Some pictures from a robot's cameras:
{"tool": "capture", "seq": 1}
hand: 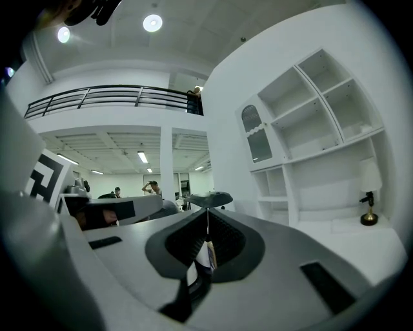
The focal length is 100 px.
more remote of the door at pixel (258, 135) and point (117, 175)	Point (117, 175)
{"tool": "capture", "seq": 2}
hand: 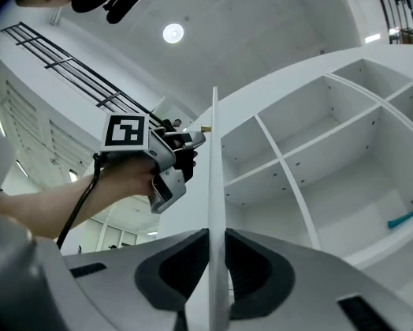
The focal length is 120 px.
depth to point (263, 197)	0.48 m
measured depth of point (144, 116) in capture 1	1.56 m
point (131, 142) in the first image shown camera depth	2.35 m
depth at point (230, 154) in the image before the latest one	1.45 m
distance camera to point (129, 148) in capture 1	2.66 m
